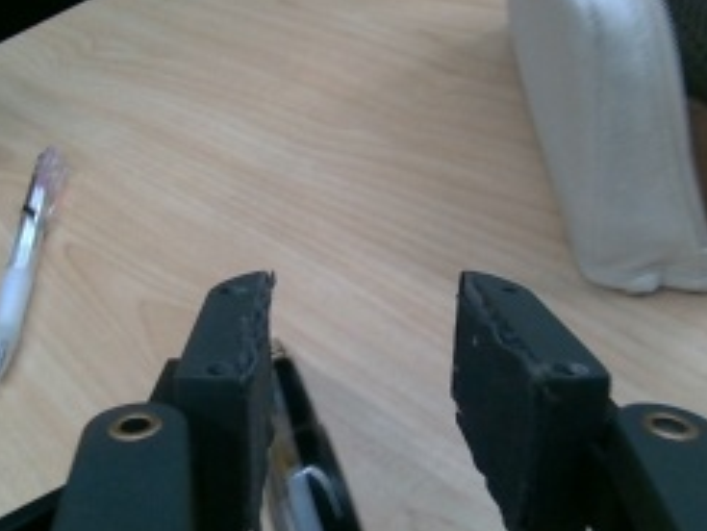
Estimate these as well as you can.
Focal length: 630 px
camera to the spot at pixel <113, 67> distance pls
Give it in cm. 38.8
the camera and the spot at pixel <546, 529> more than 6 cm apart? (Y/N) Y
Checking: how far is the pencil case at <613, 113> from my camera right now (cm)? 16.3
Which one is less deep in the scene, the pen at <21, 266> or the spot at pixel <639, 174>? spot at pixel <639, 174>
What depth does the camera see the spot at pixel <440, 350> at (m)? 0.200
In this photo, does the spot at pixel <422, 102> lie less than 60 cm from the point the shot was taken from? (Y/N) Y
